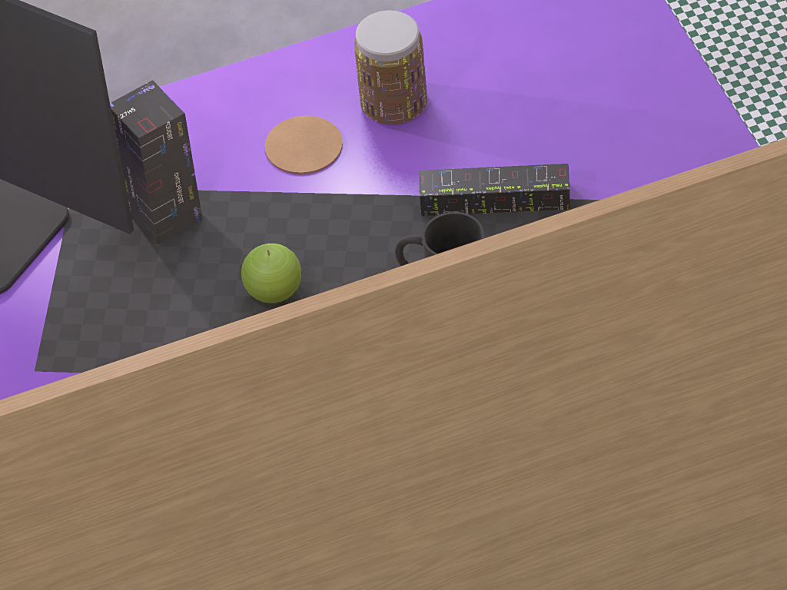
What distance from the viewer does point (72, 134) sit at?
3815 mm

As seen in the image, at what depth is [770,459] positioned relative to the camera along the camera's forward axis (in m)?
3.836

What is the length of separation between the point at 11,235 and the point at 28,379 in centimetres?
22.8

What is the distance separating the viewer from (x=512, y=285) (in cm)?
343.0

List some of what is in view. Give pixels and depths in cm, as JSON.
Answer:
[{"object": "coaster", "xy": [303, 144], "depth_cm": 415.3}, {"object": "jar", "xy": [390, 67], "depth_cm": 408.5}]

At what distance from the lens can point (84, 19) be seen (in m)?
4.385

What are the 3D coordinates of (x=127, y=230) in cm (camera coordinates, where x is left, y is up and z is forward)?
(31.8, 7.7, 389.9)

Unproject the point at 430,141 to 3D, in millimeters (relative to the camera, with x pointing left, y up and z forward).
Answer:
(-46, 194, 4147)

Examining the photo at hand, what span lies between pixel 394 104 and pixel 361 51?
0.290 ft

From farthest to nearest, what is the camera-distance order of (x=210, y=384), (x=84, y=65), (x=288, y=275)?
(x=288, y=275)
(x=84, y=65)
(x=210, y=384)

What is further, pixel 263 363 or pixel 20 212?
pixel 20 212

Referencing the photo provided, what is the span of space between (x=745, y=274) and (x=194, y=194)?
798 millimetres

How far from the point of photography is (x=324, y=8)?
453.6 cm

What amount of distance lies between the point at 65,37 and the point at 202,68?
860 mm

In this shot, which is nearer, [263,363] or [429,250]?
[263,363]

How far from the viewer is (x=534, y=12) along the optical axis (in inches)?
168.75

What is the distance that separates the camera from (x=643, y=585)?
3928mm

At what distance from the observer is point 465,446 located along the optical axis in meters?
3.600
